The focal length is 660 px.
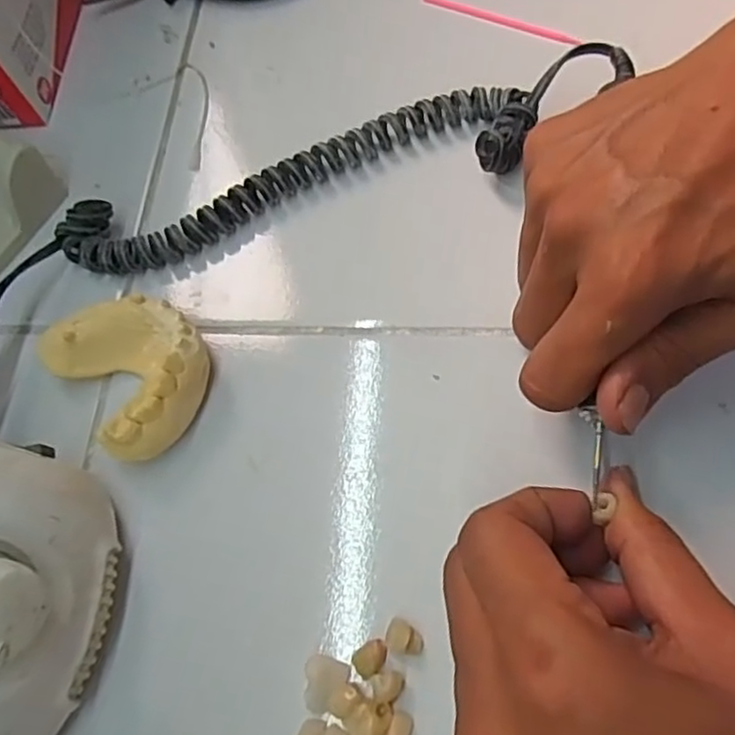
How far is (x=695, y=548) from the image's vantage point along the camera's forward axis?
23.4cm

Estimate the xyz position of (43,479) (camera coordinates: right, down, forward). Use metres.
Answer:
(-0.107, 0.037, 0.229)

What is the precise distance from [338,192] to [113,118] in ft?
0.421

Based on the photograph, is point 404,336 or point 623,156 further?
point 404,336

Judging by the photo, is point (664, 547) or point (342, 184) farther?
point (342, 184)

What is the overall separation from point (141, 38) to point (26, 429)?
8.44 inches

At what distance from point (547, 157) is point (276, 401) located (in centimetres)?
14.4

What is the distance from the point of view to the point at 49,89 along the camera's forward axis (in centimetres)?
33.7

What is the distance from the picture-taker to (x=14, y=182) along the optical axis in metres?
0.298

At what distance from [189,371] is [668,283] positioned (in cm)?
17.3

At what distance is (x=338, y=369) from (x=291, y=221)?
7.9 cm

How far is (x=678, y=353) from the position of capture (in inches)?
8.30

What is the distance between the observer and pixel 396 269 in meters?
0.313

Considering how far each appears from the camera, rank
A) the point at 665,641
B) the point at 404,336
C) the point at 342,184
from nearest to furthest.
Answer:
1. the point at 665,641
2. the point at 404,336
3. the point at 342,184

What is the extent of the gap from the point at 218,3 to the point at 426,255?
18.8 centimetres

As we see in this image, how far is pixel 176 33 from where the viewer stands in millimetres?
355

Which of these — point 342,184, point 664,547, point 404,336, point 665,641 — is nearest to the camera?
point 665,641

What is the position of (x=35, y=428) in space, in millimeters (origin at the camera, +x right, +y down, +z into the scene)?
(-135, 24, 281)

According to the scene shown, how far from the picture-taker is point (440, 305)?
31.1 cm

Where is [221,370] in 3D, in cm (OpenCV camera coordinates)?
(-6.0, 0.1, 27.6)

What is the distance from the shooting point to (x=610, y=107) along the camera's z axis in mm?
222

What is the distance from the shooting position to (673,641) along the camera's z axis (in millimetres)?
181

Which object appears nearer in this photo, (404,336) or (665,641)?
(665,641)
